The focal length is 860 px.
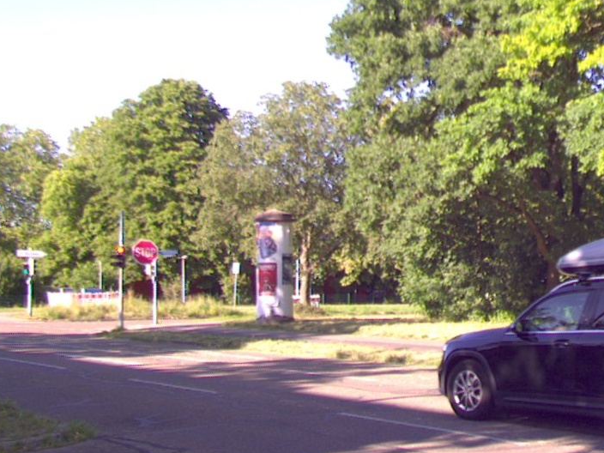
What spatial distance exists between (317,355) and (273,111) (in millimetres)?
21434

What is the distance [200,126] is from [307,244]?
30480 mm

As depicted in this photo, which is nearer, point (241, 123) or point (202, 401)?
point (202, 401)

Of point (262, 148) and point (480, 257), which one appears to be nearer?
point (480, 257)

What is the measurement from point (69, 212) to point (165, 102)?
1219 centimetres

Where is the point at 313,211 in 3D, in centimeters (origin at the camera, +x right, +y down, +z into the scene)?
(71, -74, 4545)

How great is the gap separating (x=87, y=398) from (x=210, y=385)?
7.82ft

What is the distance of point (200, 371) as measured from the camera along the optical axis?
17151mm

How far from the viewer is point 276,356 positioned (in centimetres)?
2210

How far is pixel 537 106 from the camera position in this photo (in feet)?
65.1

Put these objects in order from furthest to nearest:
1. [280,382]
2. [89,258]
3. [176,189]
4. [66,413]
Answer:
[89,258]
[176,189]
[280,382]
[66,413]

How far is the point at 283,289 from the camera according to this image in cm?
3271

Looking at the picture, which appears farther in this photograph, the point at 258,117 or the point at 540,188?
the point at 258,117

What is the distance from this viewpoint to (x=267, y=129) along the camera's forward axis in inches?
1643

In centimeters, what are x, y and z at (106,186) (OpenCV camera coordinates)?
(-1494, -293, 7204)

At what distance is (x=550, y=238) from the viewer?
28.5m

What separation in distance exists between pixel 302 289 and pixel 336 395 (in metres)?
30.9

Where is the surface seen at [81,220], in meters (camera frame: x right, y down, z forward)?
(-17.15, -0.31, 73.66)

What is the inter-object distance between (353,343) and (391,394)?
11559mm

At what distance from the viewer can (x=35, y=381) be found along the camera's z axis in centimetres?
1551

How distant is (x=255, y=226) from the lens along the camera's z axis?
127ft

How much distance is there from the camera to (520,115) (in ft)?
62.4

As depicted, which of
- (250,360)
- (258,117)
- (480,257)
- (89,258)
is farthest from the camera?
(89,258)
